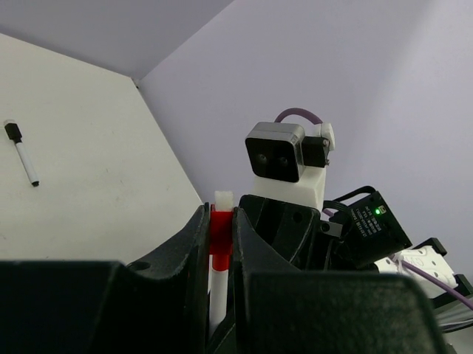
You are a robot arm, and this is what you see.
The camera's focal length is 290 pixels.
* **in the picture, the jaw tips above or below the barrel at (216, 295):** above
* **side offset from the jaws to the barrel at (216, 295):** left by 5 mm
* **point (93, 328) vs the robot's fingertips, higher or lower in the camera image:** lower
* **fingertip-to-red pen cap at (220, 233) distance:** 12 mm
